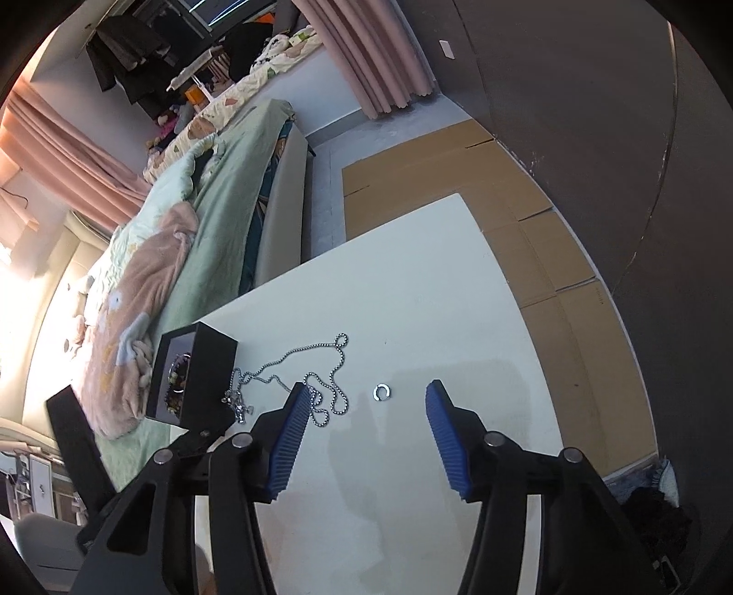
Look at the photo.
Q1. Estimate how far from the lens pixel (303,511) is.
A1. Pixel (303,511) sits 189 mm from the camera.

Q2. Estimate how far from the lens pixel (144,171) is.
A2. Pixel (144,171) sits 1391 mm from the camera.

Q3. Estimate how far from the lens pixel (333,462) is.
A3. Pixel (333,462) sits 199 mm from the camera.

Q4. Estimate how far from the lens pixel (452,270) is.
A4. Pixel (452,270) sits 221 mm from the camera.

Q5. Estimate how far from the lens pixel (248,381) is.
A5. Pixel (248,381) sits 279 mm from the camera.

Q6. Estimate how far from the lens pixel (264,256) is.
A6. Pixel (264,256) sits 708 mm from the camera.

